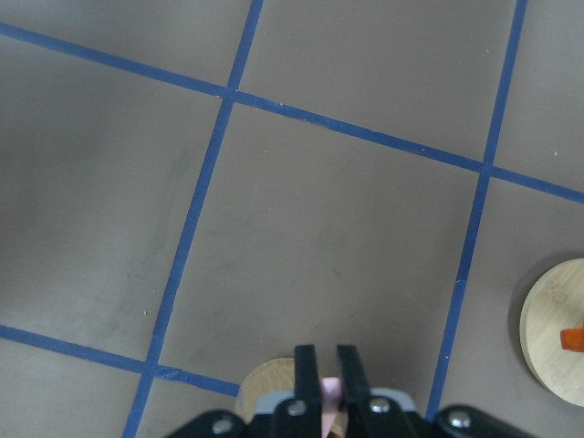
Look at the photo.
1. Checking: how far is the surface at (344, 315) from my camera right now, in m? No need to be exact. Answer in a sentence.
Relative to the camera, the surface at (344, 315) sits at a depth of 0.36m.
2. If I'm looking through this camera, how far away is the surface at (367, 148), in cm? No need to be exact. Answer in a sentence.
The range from the camera to the surface at (367, 148) is 37cm.
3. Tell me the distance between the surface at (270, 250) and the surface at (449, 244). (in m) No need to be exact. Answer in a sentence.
The vector from the surface at (270, 250) to the surface at (449, 244) has a length of 0.16m.
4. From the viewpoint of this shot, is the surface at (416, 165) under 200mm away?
No.
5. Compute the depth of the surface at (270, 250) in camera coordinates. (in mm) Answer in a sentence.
The distance between the lens and the surface at (270, 250) is 358mm.
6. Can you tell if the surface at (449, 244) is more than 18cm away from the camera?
Yes.
